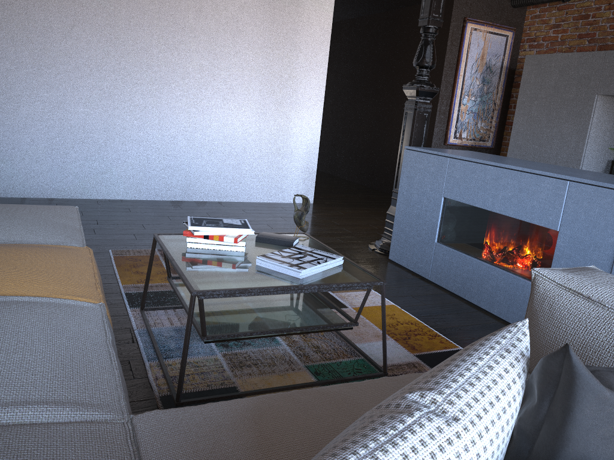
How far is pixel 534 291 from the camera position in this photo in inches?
59.8

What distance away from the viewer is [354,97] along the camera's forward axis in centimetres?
805

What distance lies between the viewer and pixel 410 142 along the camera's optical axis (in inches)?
156

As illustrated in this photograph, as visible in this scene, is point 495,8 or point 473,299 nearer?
point 473,299

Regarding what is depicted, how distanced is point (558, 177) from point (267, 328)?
63.5 inches

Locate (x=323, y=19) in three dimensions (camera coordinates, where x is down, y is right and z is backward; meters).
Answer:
(-2.20, 0.17, -5.45)

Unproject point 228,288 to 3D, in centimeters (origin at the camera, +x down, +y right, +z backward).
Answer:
(19, -27, -180)

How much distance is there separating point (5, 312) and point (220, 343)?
1.00 meters

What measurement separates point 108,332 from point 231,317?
661mm

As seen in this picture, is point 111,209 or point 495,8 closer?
point 111,209

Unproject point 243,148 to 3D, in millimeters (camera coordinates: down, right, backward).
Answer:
(-867, -654, -5444)

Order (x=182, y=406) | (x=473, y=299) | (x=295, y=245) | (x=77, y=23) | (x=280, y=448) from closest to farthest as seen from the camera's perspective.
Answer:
(x=280, y=448) < (x=182, y=406) < (x=295, y=245) < (x=473, y=299) < (x=77, y=23)

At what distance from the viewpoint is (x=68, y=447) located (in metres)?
0.97

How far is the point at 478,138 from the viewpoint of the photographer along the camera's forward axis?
662 centimetres

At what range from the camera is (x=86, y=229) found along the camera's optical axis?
3.91m

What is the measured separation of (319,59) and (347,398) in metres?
4.83

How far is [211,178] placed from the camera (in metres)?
5.39

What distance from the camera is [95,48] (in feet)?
15.3

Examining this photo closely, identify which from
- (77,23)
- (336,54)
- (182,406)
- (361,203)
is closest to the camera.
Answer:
(182,406)

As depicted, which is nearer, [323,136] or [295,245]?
[295,245]

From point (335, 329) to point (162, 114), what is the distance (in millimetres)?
3615

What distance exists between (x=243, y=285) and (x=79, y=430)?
2.87 ft

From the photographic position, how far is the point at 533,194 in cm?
272
